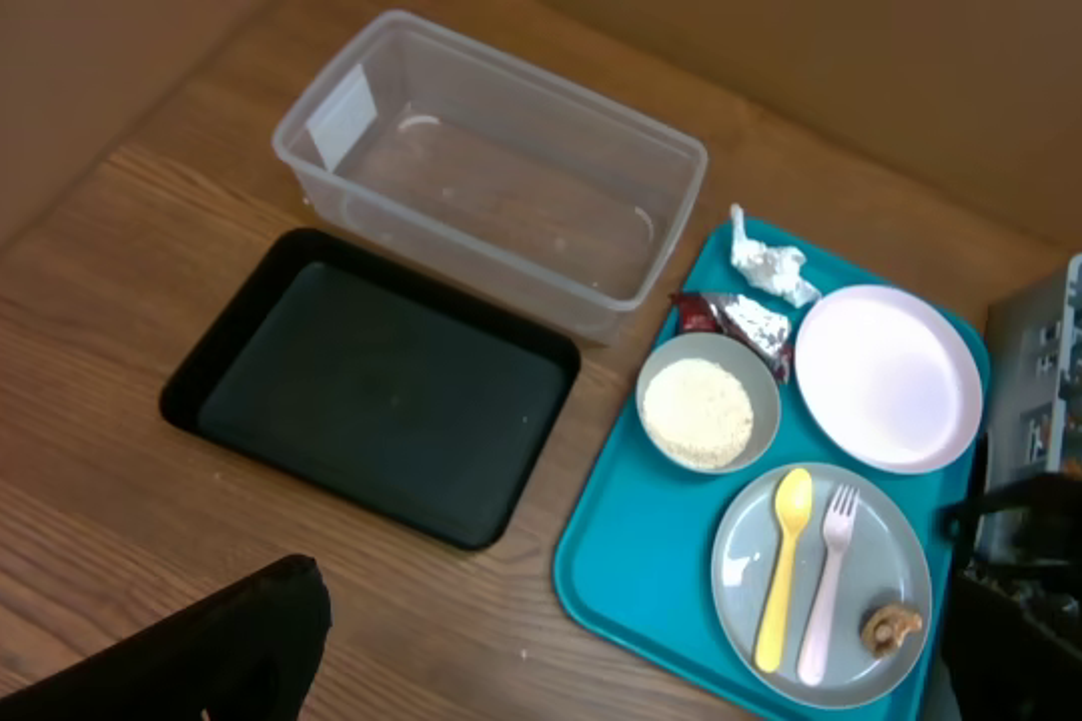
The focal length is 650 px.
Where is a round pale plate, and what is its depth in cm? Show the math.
Position in the image: (886, 569)
Edge pixels: (734, 499), (907, 671)
Size in the image = sqrt((907 - 734)^2 + (671 - 499)^2) = 244 px
True size ≈ 18.8 cm
Depth = focal length * true size / size in the image = 650 * 18.8 / 244 = 50.1 cm
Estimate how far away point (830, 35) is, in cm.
64.0
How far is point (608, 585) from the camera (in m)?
0.503
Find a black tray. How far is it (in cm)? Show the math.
Position in the image: (361, 377)
Edge pixels: (219, 316), (537, 453)
Size in the image = sqrt((537 - 219)^2 + (453 - 316)^2) = 346 px
True size ≈ 27.5 cm
Depth = focal length * true size / size in the image = 650 * 27.5 / 346 = 51.7 cm
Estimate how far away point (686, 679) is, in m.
0.486
